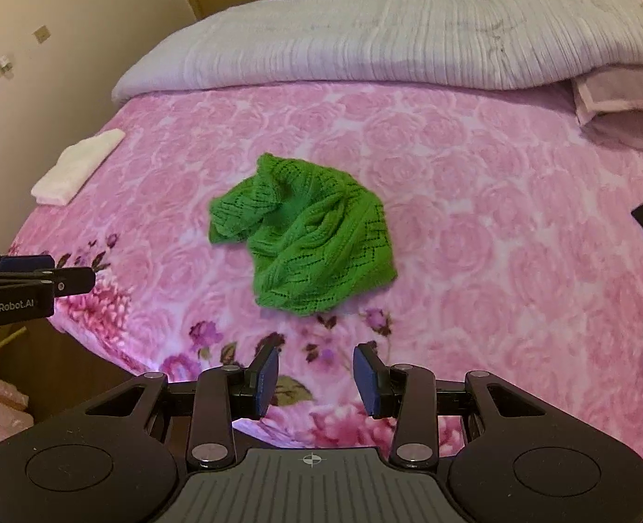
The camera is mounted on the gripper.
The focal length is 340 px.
| the spot at pixel x=333, y=186 camera distance | 0.520 metres |
| larger camera distance the spot at pixel x=491, y=20 or the spot at pixel x=259, y=192 | the spot at pixel x=491, y=20 |
| the spot at pixel x=412, y=260 depth (from camera) | 0.542 metres |
| the spot at pixel x=482, y=19 camera depth | 0.783 metres |
| farther from lens, the spot at pixel x=227, y=180 or the spot at pixel x=349, y=1 | the spot at pixel x=349, y=1 |
